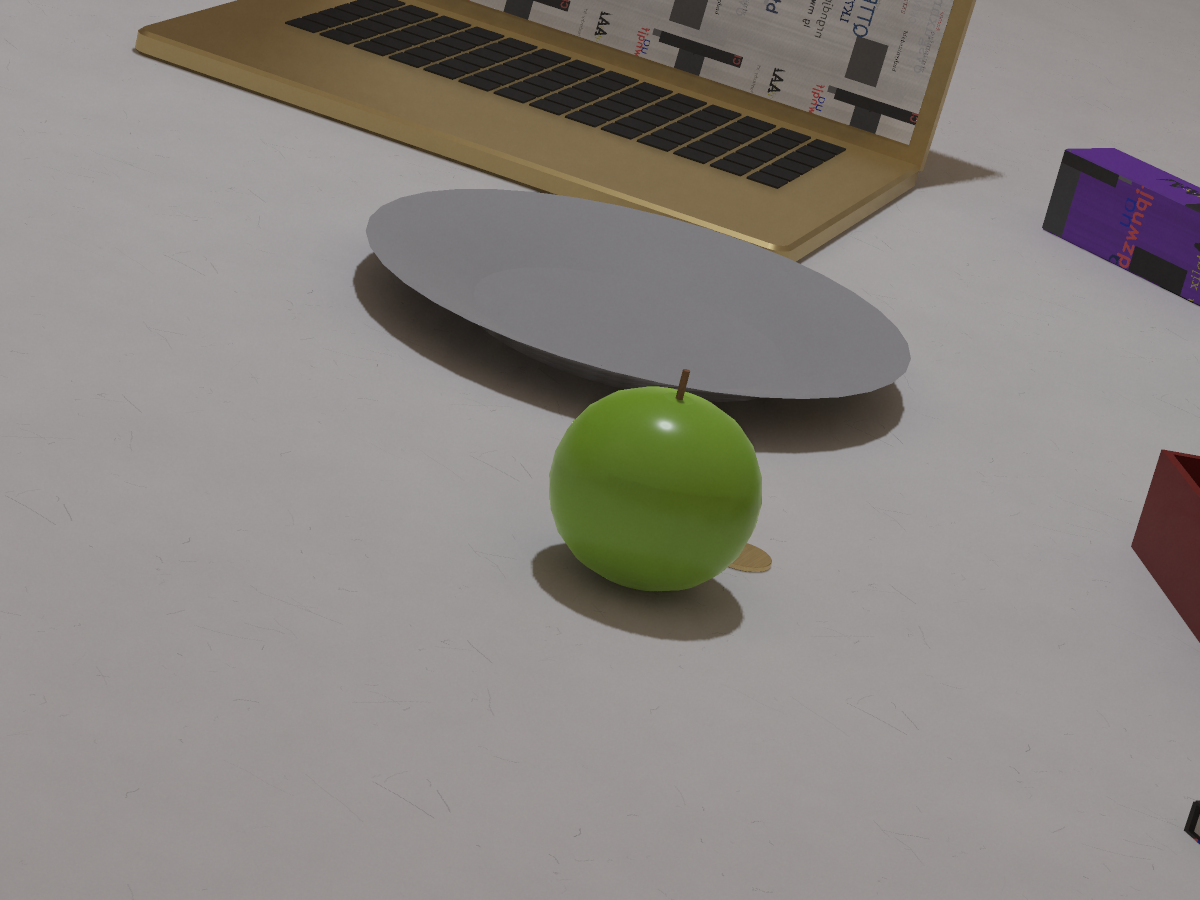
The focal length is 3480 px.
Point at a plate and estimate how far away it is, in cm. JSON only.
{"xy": [637, 296], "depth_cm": 145.5}
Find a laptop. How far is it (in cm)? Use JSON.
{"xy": [618, 94], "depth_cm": 173.0}
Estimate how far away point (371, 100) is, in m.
1.613
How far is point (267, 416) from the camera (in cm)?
123.2
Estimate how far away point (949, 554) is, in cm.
126.6
